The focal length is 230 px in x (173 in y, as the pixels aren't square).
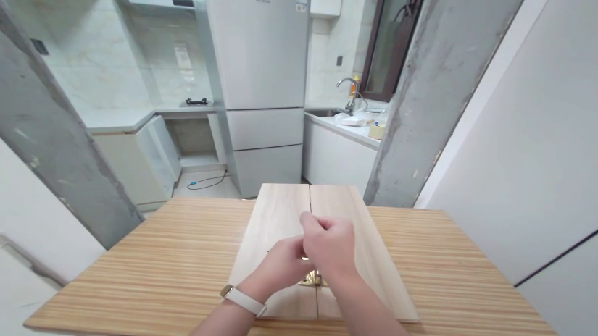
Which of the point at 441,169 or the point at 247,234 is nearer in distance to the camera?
the point at 247,234

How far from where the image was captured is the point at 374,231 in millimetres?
547

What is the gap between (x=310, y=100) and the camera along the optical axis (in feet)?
8.584

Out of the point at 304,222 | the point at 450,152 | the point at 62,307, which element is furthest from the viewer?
the point at 450,152

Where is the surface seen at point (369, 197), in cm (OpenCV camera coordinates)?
(32.4, 18.2, 102.9)

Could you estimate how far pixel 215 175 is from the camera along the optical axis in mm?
2386

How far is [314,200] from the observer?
0.691 metres

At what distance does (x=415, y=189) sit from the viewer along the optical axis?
0.793 m

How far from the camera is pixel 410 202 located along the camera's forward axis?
81.7 centimetres

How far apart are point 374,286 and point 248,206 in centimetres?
43.1

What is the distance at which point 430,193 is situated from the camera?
765mm

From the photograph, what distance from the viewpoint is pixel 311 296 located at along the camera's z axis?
0.358 m

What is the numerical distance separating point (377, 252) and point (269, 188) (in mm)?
442

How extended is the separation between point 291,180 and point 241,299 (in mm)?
1624

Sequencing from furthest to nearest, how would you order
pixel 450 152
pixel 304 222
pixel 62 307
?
pixel 450 152 > pixel 62 307 > pixel 304 222

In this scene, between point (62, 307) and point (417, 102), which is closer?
point (62, 307)

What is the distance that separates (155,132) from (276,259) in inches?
75.50

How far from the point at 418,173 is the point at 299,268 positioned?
63.5 cm

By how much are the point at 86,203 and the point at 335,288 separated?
1.908 feet

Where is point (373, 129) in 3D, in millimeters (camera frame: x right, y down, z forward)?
(363, -240, 1169)

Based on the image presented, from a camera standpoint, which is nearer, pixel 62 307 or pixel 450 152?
pixel 62 307

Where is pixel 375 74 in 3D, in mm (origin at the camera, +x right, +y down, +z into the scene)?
(650, -1030, 2116)

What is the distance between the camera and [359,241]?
51.3 centimetres
